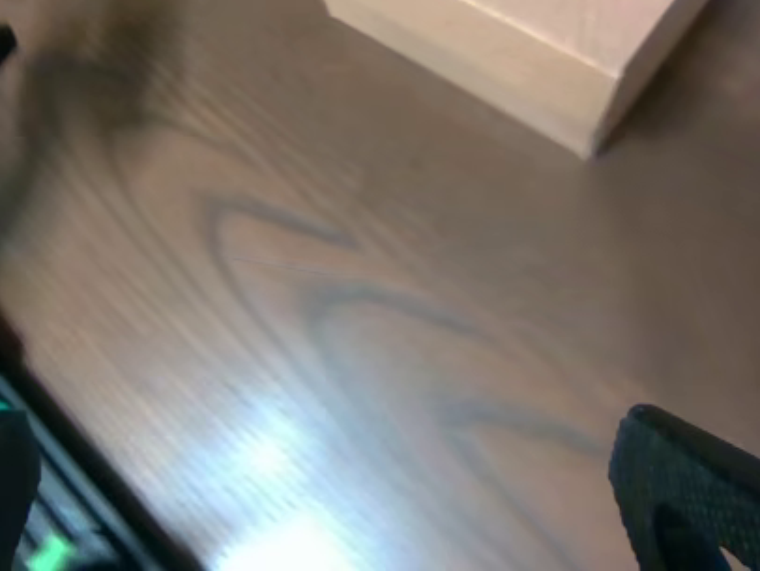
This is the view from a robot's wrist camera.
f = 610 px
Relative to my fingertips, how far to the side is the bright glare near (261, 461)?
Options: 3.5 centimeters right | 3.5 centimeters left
3.5 centimeters left
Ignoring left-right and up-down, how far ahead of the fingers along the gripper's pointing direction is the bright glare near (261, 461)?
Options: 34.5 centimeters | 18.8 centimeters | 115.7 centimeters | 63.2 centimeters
18.8 centimeters
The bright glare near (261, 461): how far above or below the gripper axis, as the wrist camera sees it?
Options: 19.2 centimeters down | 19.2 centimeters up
19.2 centimeters down
